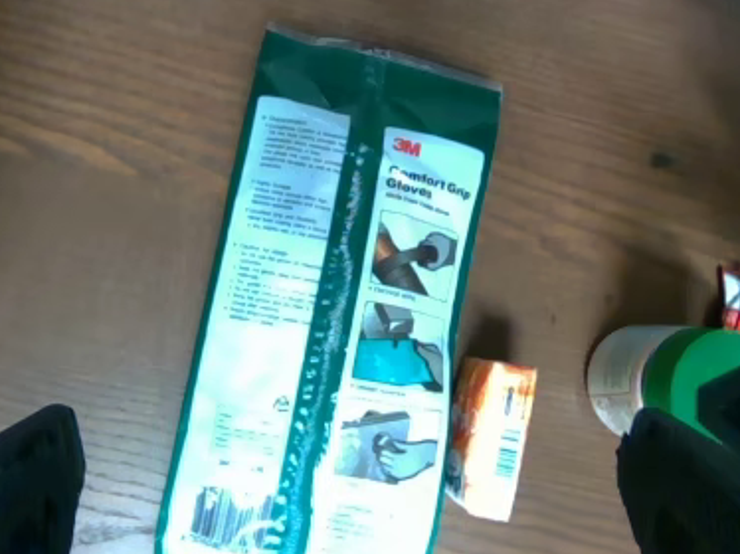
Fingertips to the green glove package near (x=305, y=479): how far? The gap is 23.6 cm.
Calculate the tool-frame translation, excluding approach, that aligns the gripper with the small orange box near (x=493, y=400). It's 7.4 cm right and 15.2 cm down in the gripper's frame.
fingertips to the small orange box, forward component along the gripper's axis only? Around 17.7 cm forward.
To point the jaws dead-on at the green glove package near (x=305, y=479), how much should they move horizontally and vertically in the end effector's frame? Shift 2.0 cm left and 17.9 cm down.
